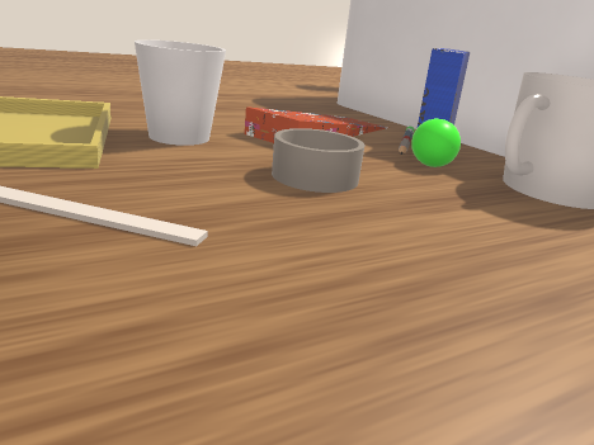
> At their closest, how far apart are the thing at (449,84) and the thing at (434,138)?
2.4 cm.
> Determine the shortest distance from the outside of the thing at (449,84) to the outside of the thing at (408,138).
0.4 cm.
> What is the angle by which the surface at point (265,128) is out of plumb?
0 deg.
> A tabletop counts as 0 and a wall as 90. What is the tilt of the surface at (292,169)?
89 deg.
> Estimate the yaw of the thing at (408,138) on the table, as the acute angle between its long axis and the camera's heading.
13 deg.
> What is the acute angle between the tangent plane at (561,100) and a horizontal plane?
89 deg.
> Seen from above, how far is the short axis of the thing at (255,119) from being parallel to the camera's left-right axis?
35 deg.
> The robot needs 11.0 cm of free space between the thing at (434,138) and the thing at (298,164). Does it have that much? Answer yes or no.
No.
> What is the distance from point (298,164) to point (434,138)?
14.2 cm.
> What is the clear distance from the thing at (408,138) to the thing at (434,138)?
1.2 cm.
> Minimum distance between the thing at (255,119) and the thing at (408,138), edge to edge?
2.6 cm.
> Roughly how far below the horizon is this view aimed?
23 deg.
